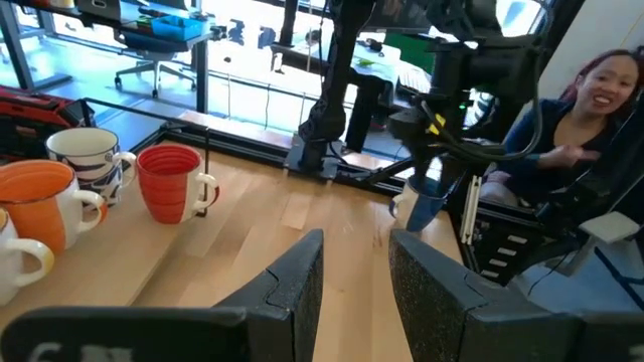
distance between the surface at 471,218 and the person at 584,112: 3.2 ft
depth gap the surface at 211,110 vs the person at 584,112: 4.3 ft
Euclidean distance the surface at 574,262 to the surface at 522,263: 2.9 ft
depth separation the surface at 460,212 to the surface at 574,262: 2.2 ft
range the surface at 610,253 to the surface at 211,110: 10.4 ft
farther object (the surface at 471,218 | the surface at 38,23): The surface at 38,23
